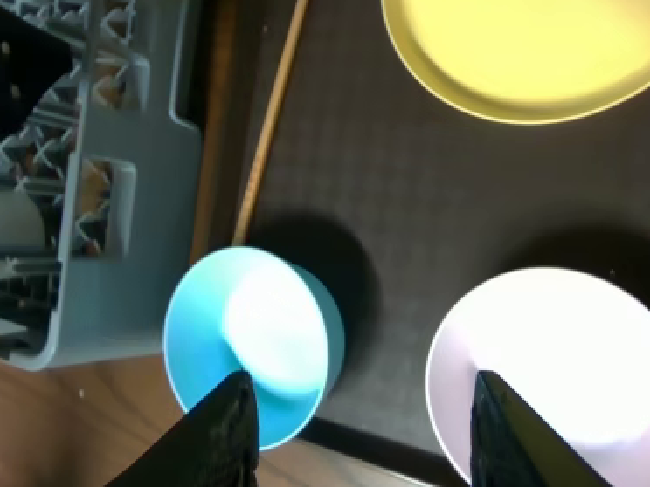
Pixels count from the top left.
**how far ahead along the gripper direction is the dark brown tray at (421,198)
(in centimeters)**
about 24.4 centimeters

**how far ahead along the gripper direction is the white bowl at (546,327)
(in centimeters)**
about 17.2 centimeters

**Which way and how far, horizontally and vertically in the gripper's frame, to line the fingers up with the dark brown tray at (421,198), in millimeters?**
right: 38 millimeters, then down: 63 millimeters

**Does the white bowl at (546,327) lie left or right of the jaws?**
right

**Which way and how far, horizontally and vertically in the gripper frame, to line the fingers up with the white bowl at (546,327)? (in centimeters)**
right: 9.7 centimeters, then down: 10.6 centimeters

